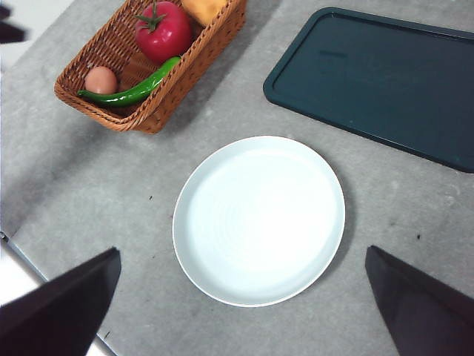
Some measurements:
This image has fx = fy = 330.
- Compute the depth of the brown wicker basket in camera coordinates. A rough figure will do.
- The depth at the brown wicker basket is 21 in.
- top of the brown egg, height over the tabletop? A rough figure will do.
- Measured up from the tabletop, the highest point of the brown egg is at 2 in.
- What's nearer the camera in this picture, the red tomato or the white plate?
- Weighing the red tomato against the white plate for camera distance, the nearer is the white plate.
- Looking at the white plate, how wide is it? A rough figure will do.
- In reality, the white plate is 7 in wide.
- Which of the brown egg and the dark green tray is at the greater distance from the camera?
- Of the brown egg and the dark green tray, the more remote from the camera is the brown egg.
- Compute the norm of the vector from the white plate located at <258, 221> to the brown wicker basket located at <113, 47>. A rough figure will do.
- A straight line from the white plate located at <258, 221> to the brown wicker basket located at <113, 47> would be 15 in long.
